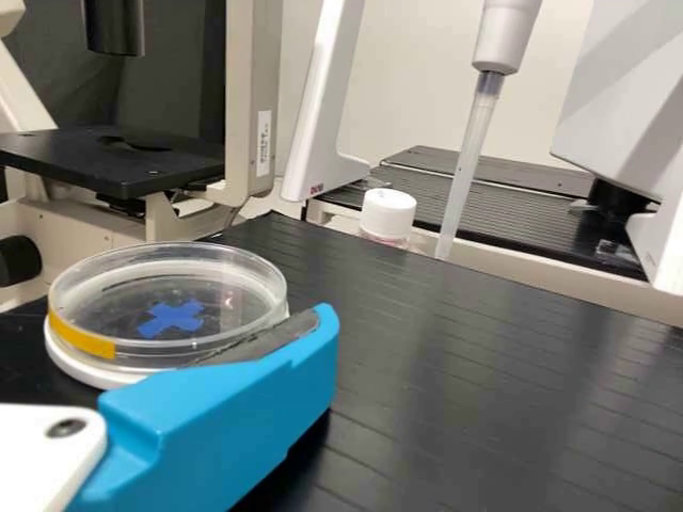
Does the surface at (54, 399) appear deeper in the image than the white-capped bottle?
No

distance from camera to the surface at (479, 211) (cm)? Leave out the unit.
47.7

Where along the depth axis is the yellow strip, counting from the camera (cm)? Leave out the unit.
17.4

Work out which of the surface at (597, 244) and the surface at (408, 156) is closer to the camera.
surface at (597, 244)

